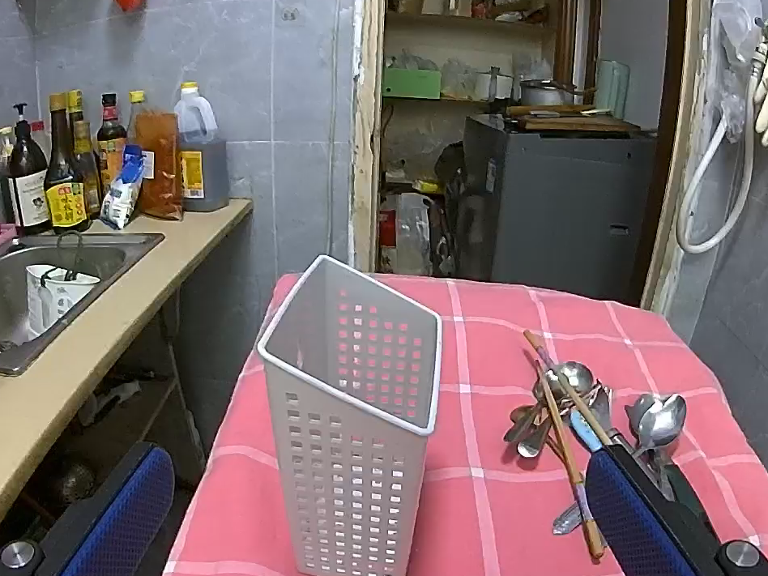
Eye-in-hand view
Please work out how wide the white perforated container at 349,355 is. Around 7 cm
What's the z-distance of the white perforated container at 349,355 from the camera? Around 33 cm
